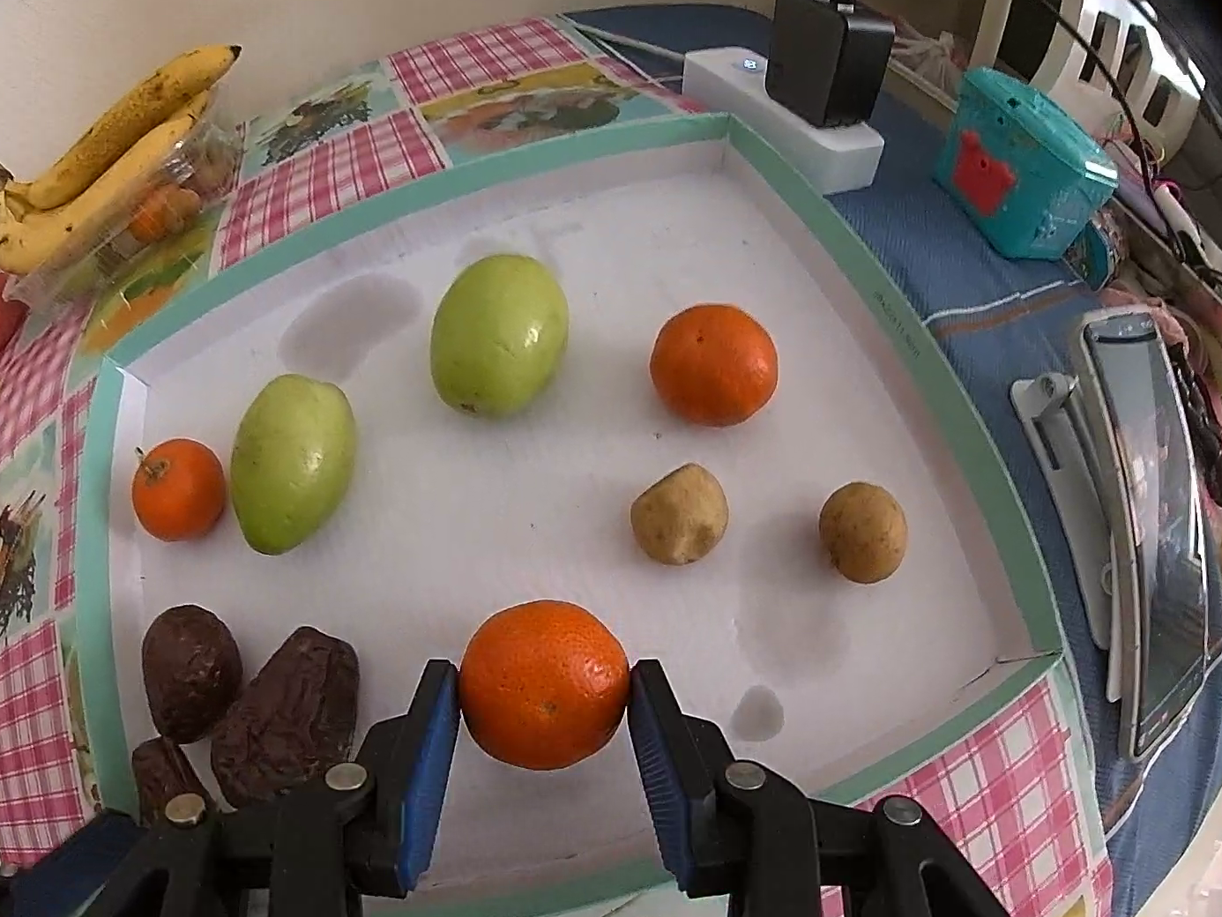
Q1. If the white rectangular power strip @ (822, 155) should be pushed away from the orange @ (542, 692), do the fingers go on its right or left side in the camera image?
A1. left

Q2. A robot ignoring depth compares the image sizes of the orange @ (542, 692) and the white rectangular power strip. Would it underestimate or overestimate the true size of the orange @ (542, 692) relative to the white rectangular power strip?
A2. overestimate

Q3. If the white rectangular power strip and the orange @ (542, 692) were slid sideways until both sat on one line of sight from the camera, which would block the view of the other, the orange @ (542, 692) or the white rectangular power strip?
A3. the orange

Q4. If I push the white rectangular power strip from its right side, will it move away from the centre or toward the centre of the photo?
A4. toward the centre

